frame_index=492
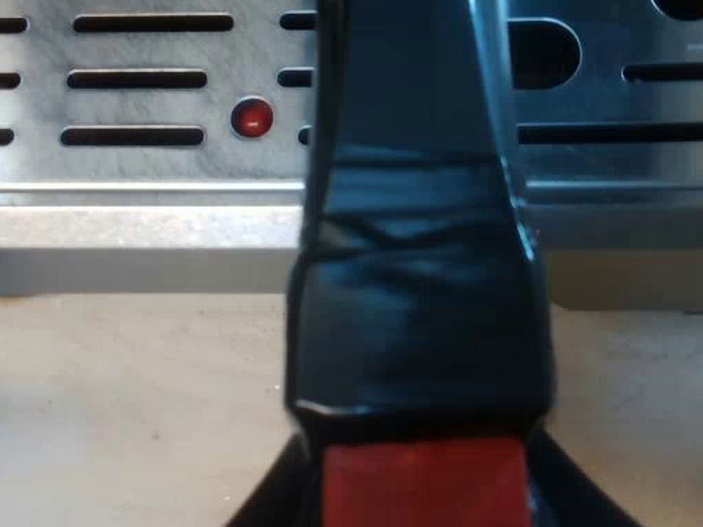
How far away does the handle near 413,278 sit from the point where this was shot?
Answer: Approx. 9cm
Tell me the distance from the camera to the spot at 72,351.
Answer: Approx. 27cm
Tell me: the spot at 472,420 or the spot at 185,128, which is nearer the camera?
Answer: The spot at 472,420
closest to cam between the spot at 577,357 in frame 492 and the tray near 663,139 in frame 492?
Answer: The tray near 663,139 in frame 492
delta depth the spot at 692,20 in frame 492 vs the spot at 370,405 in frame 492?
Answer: Approx. 13cm
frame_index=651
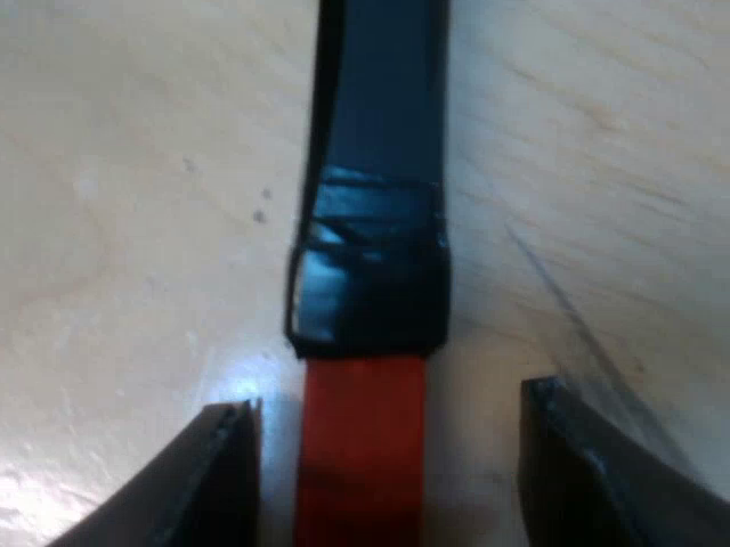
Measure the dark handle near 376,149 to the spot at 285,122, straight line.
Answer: Approx. 4cm
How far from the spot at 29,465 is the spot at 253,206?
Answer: Approx. 6cm
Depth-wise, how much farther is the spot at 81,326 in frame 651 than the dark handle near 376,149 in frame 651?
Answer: Approx. 2cm
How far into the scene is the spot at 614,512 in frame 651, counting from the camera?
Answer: Approx. 8cm
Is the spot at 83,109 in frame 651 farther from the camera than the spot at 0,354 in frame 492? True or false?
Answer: False
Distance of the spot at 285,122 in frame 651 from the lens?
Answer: Approx. 13cm
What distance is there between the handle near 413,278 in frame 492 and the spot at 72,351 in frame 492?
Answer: Approx. 21cm
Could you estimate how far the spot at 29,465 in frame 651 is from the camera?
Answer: Approx. 12cm
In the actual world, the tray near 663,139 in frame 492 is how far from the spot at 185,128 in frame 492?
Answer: Approx. 12cm
